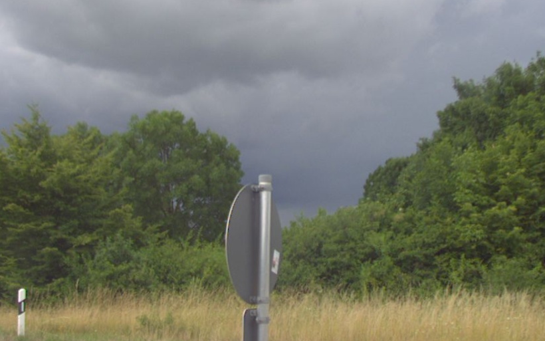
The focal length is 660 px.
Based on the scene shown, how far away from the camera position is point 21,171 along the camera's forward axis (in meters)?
20.5

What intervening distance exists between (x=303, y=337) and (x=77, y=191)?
11617 millimetres

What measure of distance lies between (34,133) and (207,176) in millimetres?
7605

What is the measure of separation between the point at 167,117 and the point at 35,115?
780 cm

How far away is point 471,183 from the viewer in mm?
23835

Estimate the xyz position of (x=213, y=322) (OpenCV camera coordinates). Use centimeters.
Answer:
(-140, 351, 1549)

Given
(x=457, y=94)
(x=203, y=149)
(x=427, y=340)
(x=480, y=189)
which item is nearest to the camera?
(x=427, y=340)

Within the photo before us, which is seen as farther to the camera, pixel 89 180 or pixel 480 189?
pixel 480 189

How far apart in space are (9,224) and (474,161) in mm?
16899

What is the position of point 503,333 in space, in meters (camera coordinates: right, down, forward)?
(4.20, 2.91, 12.33)

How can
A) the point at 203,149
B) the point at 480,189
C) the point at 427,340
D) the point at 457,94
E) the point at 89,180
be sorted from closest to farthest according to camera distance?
the point at 427,340 < the point at 89,180 < the point at 480,189 < the point at 203,149 < the point at 457,94

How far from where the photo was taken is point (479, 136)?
2821cm

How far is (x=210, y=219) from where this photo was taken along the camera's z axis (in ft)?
88.9

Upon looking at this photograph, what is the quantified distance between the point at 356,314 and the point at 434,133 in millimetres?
16442

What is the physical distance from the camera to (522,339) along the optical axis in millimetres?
12060

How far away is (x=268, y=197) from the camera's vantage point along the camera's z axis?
10.5 feet

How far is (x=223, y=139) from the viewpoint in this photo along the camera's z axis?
29351 mm

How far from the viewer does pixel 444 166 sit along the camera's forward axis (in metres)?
25.0

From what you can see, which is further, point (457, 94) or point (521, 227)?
point (457, 94)

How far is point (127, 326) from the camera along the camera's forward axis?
14.1 m

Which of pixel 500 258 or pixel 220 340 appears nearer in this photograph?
pixel 220 340

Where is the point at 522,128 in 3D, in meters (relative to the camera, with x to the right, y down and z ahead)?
(9.11, -1.42, 25.67)

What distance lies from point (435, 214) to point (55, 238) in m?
13.0
